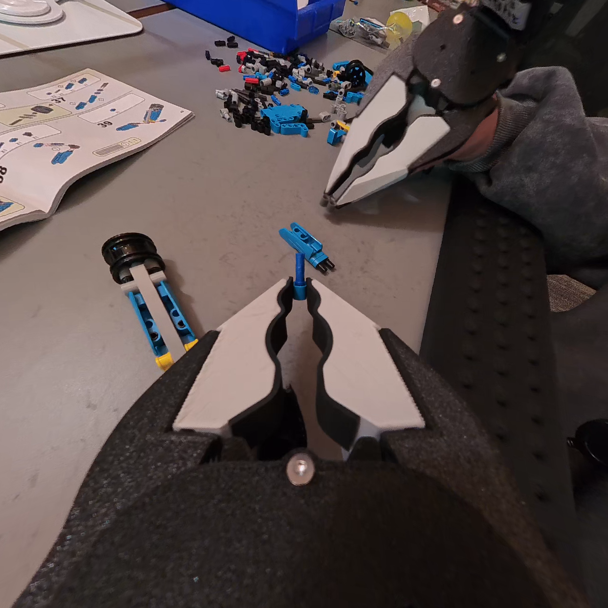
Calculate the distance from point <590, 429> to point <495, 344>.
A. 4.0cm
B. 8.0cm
B.
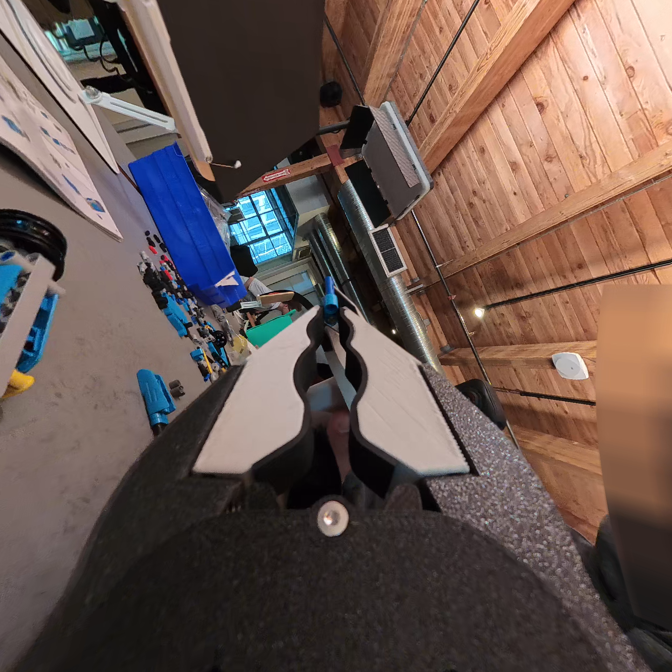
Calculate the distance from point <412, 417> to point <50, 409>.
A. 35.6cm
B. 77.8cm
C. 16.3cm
C.
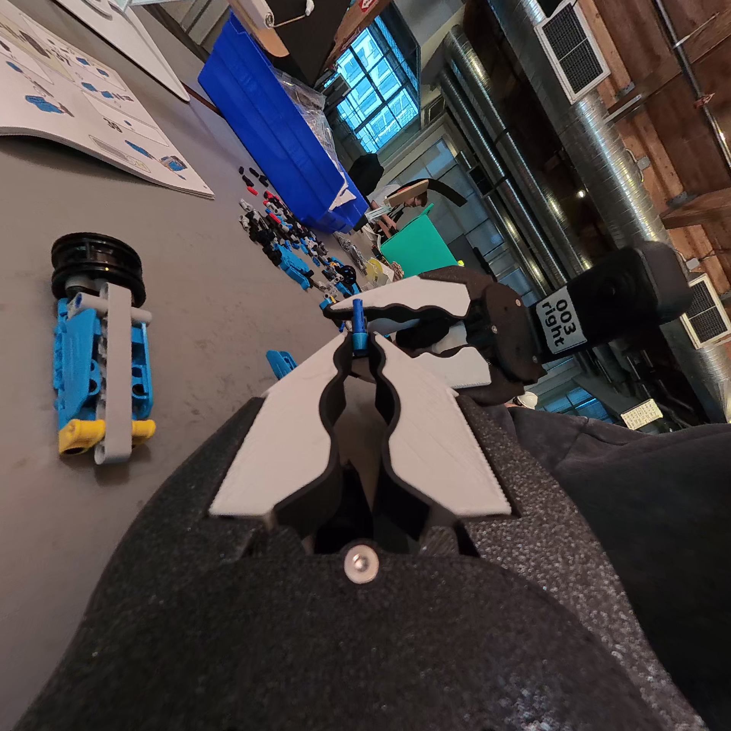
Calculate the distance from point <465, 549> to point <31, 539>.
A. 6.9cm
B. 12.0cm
B.
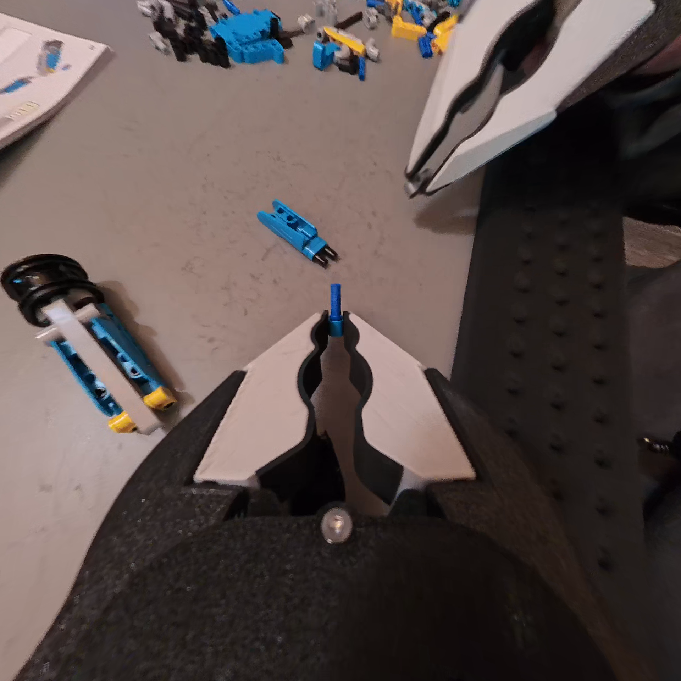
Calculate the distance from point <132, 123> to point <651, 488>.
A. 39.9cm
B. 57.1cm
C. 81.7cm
A.
